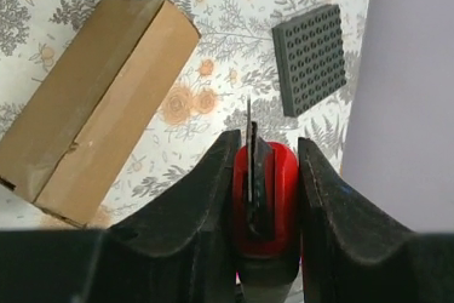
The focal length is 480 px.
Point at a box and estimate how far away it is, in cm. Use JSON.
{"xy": [68, 146], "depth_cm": 33.0}
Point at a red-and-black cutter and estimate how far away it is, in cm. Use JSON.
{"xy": [266, 236], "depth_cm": 11.7}
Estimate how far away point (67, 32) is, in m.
0.41
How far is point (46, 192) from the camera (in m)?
0.32
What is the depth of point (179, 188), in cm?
9.9
